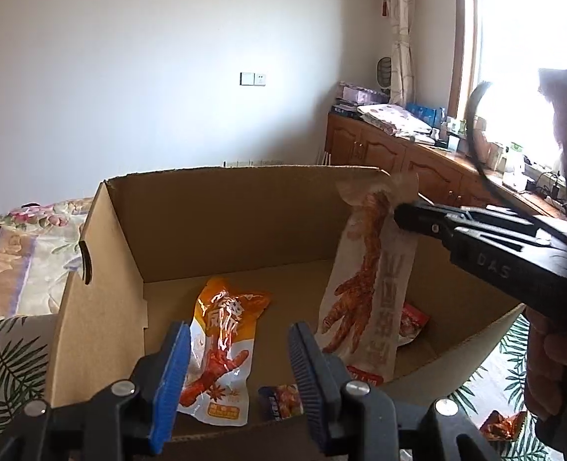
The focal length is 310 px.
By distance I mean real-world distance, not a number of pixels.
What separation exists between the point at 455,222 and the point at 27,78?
6.549 feet

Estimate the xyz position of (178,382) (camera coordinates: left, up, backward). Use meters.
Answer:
(0.033, -0.049, -0.086)

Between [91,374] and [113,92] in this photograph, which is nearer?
[91,374]

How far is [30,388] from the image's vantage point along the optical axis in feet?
0.539

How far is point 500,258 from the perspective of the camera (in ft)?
0.350

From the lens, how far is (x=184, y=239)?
29.9 cm

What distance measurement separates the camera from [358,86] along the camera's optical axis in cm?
208.6

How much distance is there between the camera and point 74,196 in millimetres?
1603

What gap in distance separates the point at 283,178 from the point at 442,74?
73.50 inches

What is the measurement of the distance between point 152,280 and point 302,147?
1.992 metres

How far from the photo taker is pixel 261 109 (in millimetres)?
1895

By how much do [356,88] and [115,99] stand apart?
152.4 cm

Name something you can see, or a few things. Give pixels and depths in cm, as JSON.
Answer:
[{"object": "open box", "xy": [224, 215], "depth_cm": 30.3}, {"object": "orange pack", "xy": [224, 344], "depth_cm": 23.5}, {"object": "long pouch", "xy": [368, 289], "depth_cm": 20.3}]

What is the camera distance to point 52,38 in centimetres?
107.9

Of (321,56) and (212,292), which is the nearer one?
(212,292)

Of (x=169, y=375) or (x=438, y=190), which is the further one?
(x=438, y=190)

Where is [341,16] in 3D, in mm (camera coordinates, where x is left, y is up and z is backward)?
(-461, 1508, -1753)

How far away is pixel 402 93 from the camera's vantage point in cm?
174.5
